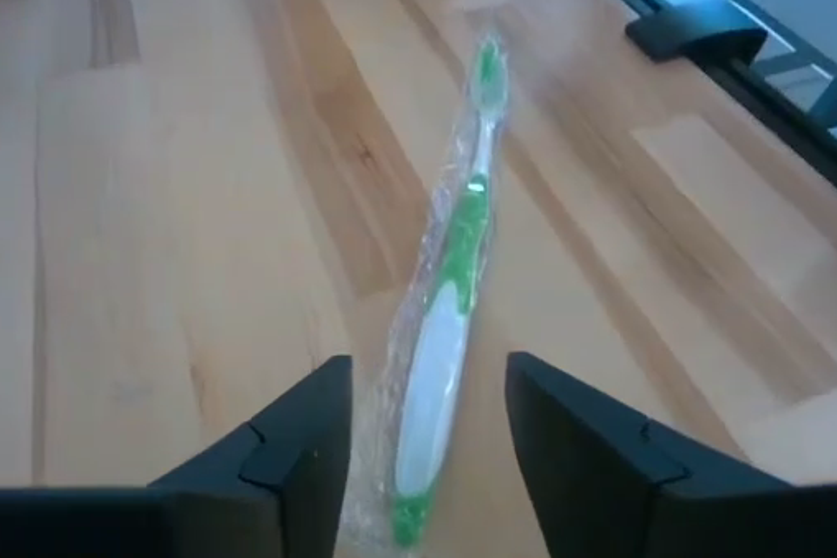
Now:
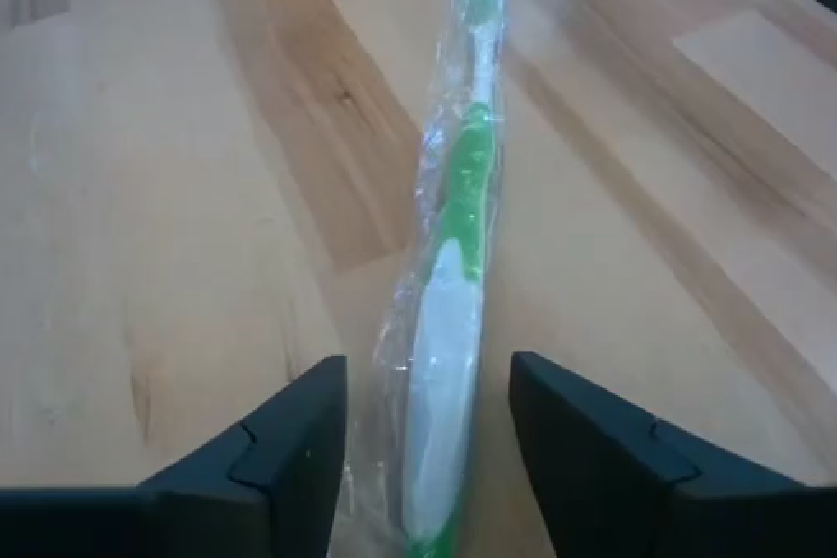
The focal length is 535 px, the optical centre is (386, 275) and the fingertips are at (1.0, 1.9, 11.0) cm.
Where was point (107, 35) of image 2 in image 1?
[171, 84]
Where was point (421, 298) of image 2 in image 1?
[421, 326]
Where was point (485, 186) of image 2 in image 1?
[479, 243]
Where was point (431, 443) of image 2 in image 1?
[420, 431]
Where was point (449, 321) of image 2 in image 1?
[441, 343]
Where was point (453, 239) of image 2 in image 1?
[450, 281]
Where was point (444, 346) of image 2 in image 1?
[436, 360]
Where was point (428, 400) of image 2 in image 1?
[420, 401]
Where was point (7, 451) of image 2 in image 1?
[94, 419]
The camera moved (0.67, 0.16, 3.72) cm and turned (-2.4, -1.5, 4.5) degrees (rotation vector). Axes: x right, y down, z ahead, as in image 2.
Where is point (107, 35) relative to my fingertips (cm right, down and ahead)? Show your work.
In image 1: (171, 84)
Lens distortion: small
Without the rotation = (171, 84) rotated by (2.4, 1.5, -4.5) degrees = (169, 78)
Parallax in x = 169 - 107 = 62 px
Pixels from centre = 169 - 386 = -217 px
Depth = (focal length * move right - pixels from centre * move ahead) / parallax = (535 * 0.67 - (-217) * 3.72) / 62 = (358.45 - (-807.24)) / 62 = 1165.69 / 62 = 18.8 cm
Right of the camera ~ -10.0 cm
Down from the camera ~ -8.5 cm
Offset = (right, down, depth) - fingertips = (-10.0, -8.5, 18.8) - (1.0, 1.9, 11.0) = (-11.0, -10.4, 7.8) cm
Between the fingers? no
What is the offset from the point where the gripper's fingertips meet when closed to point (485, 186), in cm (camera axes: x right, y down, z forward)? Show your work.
In image 1: (479, 243)
Lens distortion: small
Without the rotation = (479, 243) rotated by (2.4, 1.5, -4.5) degrees = (490, 212)
Parallax in y = 212 - 186 = 26 px
Pixels from centre = 212 - 275 = -63 px
Depth = (focal length * move down - pixels from centre * move ahead) / parallax = (535 * 0.16 - (-63) * 3.72) / 26 = (85.6 - (-234.36)) / 26 = 319.96 / 26 = 12.3 cm
Right of the camera = (x - centre x) * depth / focal length = (485 - 386) * 12.3 / 535 = 2.3 cm
Down from the camera = (y - centre y) * depth / focal length = (186 - 275) * 12.3 / 535 = -2.0 cm
Offset = (right, down, depth) - fingertips = (2.3, -2.0, 12.3) - (1.0, 1.9, 11.0) = (1.3, -3.9, 1.3) cm
Between the fingers? no
